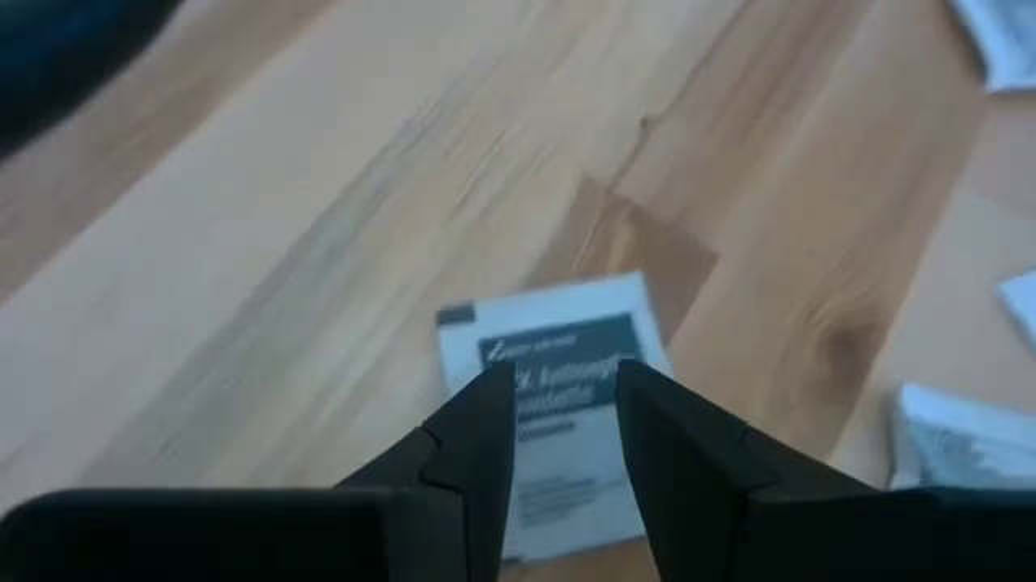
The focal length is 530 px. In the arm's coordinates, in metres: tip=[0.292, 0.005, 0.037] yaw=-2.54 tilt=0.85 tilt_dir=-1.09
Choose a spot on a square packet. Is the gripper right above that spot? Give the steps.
Square packet: pixel (557, 403)
Going straight down, the gripper lands at: (560, 400)
Gap right in the picture ≈ 0.000 m
Gap up in the picture ≈ 0.000 m
Picture right, in the arm's axes = (cos(yaw), sin(yaw)) = (cos(-2.54), sin(-2.54)) = (-0.824, -0.566)
Picture up, in the arm's axes = (-sin(yaw), cos(yaw)) = (0.566, -0.824)
Move = gap right × picture right + gap up × picture up = 0.000 × (-0.824, -0.566) + 0.000 × (0.566, -0.824) = (0.000, 0.000) m
Goal = tip + move = (0.292, 0.005) + (0.000, 0.000) = (0.292, 0.005) m
Distance to move = √(0.000² + 0.000²) = 0.000 m
Lined up (within 0.02 m)? 0.000 < 0.02, so yes
